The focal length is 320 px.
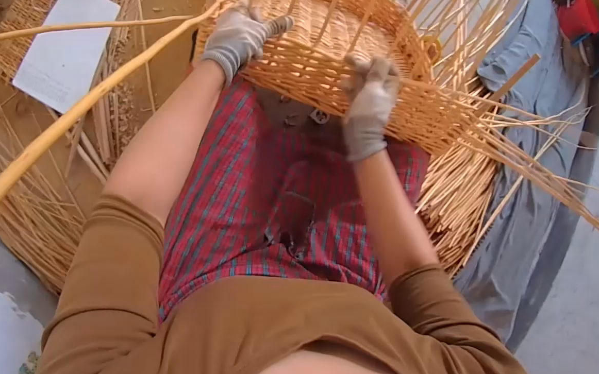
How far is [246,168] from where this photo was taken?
51.1 centimetres

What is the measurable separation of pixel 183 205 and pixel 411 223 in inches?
13.55

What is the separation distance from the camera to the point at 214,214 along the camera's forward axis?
482mm

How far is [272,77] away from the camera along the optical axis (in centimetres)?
50.7

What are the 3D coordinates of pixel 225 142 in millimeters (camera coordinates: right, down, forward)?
(-114, -67, 480)

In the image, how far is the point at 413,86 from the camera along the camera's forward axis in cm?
52.9

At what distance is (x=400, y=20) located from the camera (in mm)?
876

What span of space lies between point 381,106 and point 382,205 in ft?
0.466

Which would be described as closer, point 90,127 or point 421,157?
point 421,157

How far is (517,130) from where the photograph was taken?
1.039m

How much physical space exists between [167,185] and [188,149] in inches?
2.05

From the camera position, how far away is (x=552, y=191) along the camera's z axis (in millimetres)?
569

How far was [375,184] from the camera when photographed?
438 millimetres

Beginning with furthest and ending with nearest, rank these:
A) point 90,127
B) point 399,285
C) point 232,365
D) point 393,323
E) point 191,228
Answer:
point 90,127 → point 191,228 → point 399,285 → point 393,323 → point 232,365

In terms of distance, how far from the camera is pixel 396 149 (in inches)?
24.32

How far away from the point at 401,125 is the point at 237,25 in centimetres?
36.8

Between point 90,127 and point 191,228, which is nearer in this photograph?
point 191,228

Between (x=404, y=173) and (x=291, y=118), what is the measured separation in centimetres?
42.3

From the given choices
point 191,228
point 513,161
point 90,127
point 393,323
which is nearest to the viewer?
point 393,323

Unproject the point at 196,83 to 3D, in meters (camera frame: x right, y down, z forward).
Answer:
(-0.120, -0.119, 0.342)

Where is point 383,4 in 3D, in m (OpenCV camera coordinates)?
(0.275, -0.576, 0.871)

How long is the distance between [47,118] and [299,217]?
2.394ft

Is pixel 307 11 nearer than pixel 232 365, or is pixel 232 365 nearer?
pixel 232 365
